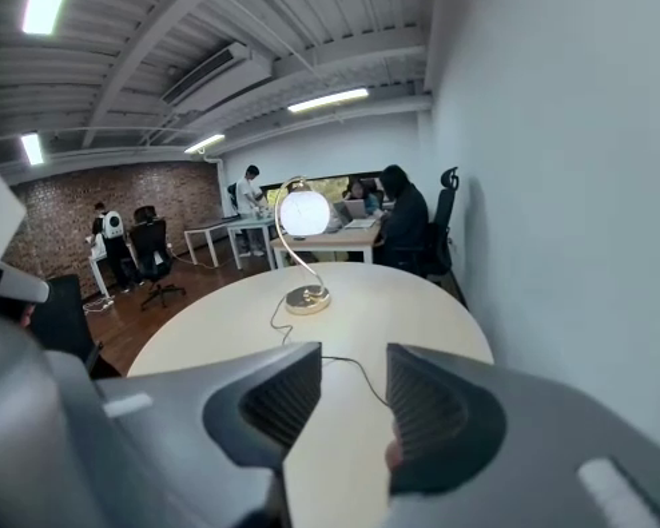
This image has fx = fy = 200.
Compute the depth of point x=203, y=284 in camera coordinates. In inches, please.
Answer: 114.2 in
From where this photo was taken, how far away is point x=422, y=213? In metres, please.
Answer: 1.297 m
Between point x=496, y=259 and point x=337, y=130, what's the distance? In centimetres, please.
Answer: 390.7 cm
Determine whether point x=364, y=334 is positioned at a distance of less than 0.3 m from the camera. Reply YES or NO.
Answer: NO
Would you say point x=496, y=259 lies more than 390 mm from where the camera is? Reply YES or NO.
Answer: YES
